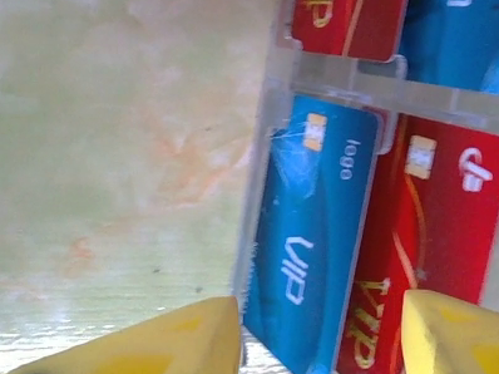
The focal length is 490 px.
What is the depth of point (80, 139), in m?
0.167
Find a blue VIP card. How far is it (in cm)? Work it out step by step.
Location: (324, 154)
Edges: (286, 365), (331, 104)
Apparent size = √((331 − 286)² + (365 − 104)²) = 265 px
Actual size ≈ 8.3 cm
Distance = focal length × actual size / apparent size = 490 × 8.3 / 265 = 15.3 cm
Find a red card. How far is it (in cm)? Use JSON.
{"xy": [440, 181], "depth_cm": 12.5}
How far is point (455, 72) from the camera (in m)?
0.129
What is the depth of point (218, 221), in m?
0.179
